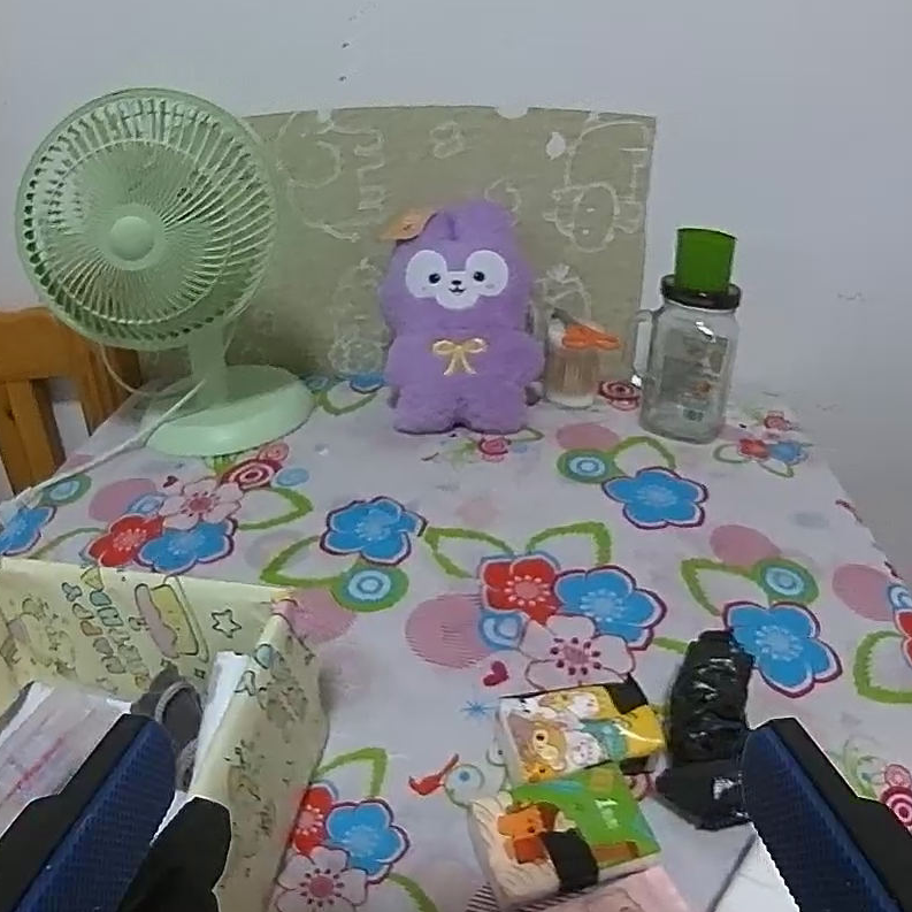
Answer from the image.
Could you estimate how far the green desk fan at pixel 146,232 is from the camera?
=> approx. 0.444 m
For a 0.09 m opening, is the purple plush toy at pixel 465,357 narrow enough? Reply YES or NO.
=> NO
